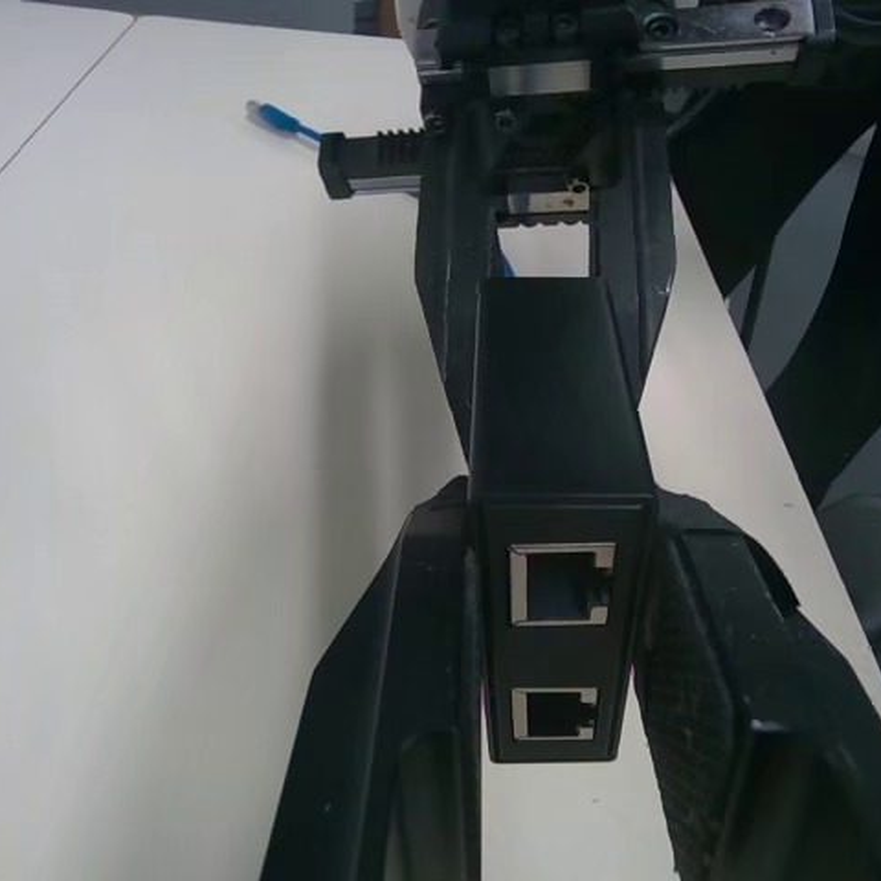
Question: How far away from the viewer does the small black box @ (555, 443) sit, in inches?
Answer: I'd estimate 3.3 in.

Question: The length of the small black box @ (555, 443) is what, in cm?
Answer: About 6.9 cm, I think.

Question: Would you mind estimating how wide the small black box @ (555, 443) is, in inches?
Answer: Approximately 0.7 in.

